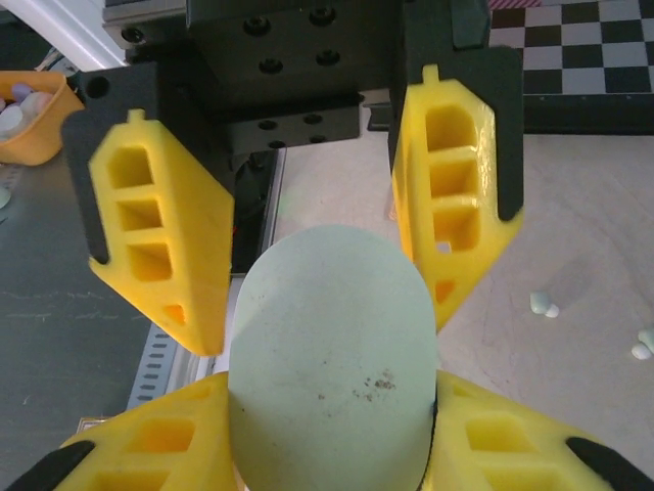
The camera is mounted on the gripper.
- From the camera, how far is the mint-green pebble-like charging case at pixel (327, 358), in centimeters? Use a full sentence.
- In camera coordinates, the mint-green pebble-like charging case at pixel (327, 358) has a depth of 7.4 centimetres.
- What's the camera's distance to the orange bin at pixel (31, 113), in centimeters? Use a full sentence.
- Measured from the camera, the orange bin at pixel (31, 113) is 66.0 centimetres away.
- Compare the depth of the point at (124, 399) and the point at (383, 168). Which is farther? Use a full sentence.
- Between the point at (383, 168) and the point at (124, 399), the one that lies farther from the camera is the point at (383, 168).
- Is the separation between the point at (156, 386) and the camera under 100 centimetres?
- yes
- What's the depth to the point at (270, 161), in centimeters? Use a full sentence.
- From where the picture was taken, the point at (270, 161) is about 52.4 centimetres away.
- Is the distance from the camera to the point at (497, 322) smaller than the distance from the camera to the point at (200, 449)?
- no
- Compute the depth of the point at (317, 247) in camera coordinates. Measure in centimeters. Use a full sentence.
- Measured from the camera, the point at (317, 247) is 7.8 centimetres away.
